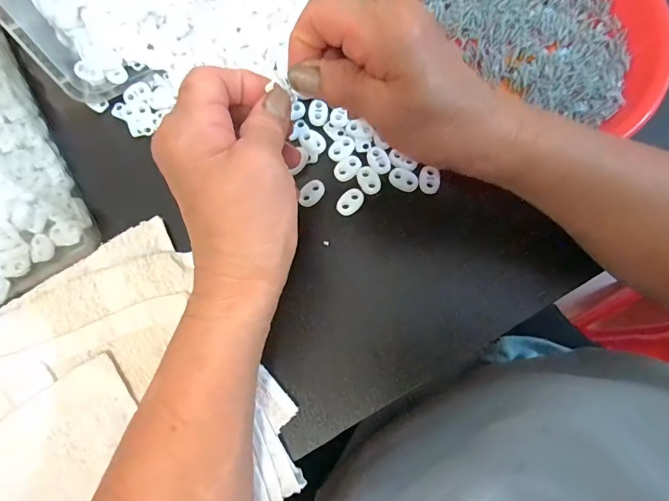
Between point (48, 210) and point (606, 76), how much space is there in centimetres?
44.0

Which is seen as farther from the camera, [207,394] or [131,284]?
[131,284]

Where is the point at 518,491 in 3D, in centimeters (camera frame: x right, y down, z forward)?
(9.4, 12.3, 21.0)

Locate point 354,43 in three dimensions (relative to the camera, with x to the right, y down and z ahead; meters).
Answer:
(0.010, -0.099, 0.201)

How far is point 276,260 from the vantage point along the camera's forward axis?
202 millimetres

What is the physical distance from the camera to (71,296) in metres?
0.291

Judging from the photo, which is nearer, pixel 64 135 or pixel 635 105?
pixel 635 105

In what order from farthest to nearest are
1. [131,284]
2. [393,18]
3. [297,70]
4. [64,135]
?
[64,135] > [131,284] > [297,70] > [393,18]

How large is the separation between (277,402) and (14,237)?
8.98 inches

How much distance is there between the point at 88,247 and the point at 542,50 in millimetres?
378

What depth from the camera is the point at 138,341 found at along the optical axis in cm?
28.7

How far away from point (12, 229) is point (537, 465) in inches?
14.99

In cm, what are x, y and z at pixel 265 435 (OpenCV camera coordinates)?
(-4.4, 11.8, 26.8)

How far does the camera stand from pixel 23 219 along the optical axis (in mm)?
322

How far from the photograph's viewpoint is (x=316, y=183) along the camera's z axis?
315 mm

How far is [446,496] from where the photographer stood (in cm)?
23.0

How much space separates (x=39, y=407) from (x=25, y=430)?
0.014m

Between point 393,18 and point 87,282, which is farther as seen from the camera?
point 87,282

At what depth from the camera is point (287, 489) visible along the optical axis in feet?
0.882

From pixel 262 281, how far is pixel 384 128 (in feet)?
0.323

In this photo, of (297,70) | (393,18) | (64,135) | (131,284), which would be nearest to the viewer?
(393,18)

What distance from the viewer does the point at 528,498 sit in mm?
204

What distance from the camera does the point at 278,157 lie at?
202 mm
